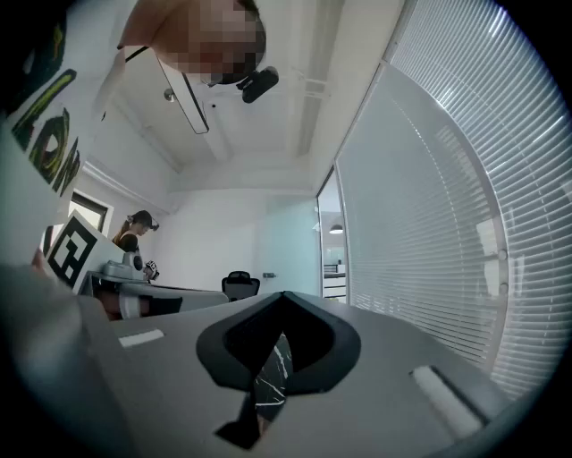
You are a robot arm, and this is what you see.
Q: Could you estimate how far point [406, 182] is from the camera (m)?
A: 0.568 m
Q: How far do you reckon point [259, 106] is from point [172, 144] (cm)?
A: 198.2 cm
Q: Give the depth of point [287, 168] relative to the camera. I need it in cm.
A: 263.9 cm
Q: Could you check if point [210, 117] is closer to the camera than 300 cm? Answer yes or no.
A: yes
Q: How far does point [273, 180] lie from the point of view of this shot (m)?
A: 2.533 m
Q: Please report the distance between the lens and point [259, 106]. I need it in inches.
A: 69.4 in
